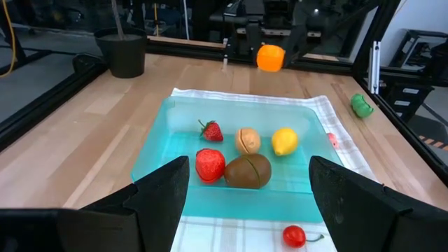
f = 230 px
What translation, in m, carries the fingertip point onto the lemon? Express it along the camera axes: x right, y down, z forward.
0.085, -0.004, 0.256
